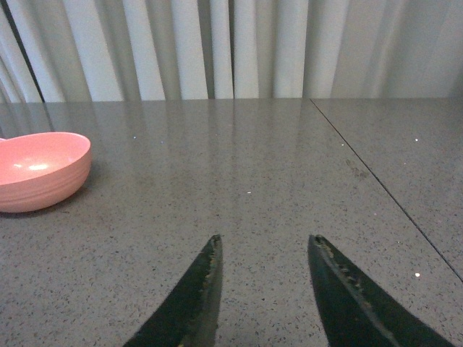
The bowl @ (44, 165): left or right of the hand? Left, that's it.
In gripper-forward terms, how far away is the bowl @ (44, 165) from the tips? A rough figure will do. Looks like 26 cm.
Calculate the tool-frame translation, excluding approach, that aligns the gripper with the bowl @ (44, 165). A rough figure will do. Shift 26 cm left and 11 cm down.
